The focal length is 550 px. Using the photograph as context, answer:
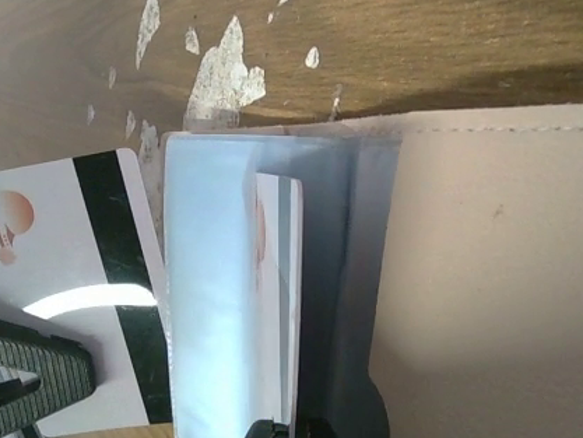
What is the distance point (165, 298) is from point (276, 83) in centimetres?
7.0

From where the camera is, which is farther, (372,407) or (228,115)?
(228,115)

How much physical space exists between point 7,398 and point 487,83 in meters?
0.159

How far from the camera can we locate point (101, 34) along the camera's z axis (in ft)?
0.753

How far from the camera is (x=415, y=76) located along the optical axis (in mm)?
95

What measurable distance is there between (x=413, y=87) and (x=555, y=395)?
5.4 centimetres

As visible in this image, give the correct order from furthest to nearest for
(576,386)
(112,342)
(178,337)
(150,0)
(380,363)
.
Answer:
(150,0) → (112,342) → (178,337) → (380,363) → (576,386)

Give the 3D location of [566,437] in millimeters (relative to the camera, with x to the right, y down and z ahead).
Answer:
(38, 30, 74)

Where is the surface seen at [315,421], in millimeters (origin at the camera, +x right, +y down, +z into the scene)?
(4, 33, 87)

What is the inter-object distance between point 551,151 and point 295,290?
0.045 meters

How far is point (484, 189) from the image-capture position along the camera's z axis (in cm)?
8.2

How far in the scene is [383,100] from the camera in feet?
0.334

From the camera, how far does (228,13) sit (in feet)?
0.477

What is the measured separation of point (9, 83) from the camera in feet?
1.337

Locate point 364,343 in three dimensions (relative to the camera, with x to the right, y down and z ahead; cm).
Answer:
(1.4, 2.4, 10.3)

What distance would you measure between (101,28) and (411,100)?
0.574 feet

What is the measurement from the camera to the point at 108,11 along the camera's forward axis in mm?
221

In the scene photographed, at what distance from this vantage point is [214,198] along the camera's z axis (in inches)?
5.05

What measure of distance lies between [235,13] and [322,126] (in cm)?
4.7

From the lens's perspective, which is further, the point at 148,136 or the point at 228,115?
the point at 148,136

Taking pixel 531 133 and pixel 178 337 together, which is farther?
pixel 178 337

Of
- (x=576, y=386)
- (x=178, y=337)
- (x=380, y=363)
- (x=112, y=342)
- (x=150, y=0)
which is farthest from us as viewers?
(x=150, y=0)

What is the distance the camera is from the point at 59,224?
6.05 inches
